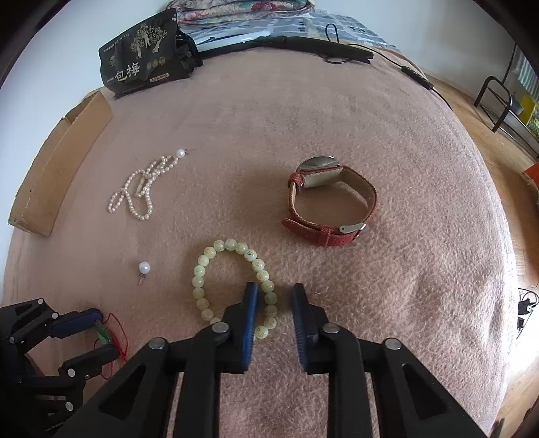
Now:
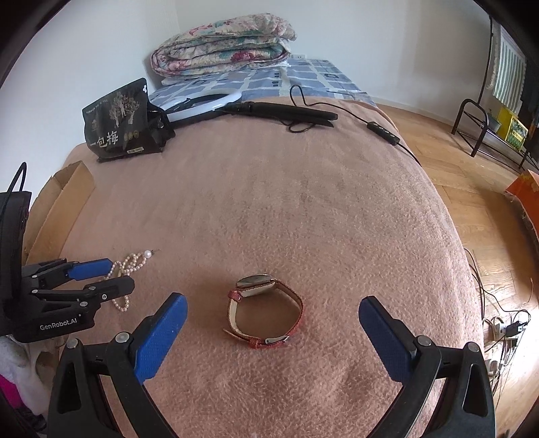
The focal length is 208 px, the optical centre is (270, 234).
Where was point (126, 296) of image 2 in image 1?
[150, 202]
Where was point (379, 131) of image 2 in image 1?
[414, 75]
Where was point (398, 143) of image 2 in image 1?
[431, 88]
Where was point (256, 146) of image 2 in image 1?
[295, 68]
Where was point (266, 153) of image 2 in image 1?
[307, 73]
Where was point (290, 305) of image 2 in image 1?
[355, 200]
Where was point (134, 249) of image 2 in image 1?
[162, 154]
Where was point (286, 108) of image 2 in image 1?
[321, 44]
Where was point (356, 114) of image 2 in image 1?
[389, 58]
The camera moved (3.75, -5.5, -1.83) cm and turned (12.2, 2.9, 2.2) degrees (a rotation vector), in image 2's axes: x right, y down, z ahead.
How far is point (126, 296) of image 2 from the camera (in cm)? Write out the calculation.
Match in image 1: (150, 202)
Lens distortion: too large to triangulate
Depth ≈ 16.8 cm
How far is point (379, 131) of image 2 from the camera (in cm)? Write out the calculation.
Match in image 1: (414, 75)
Lens distortion: too large to triangulate
Depth ≈ 31.1 cm
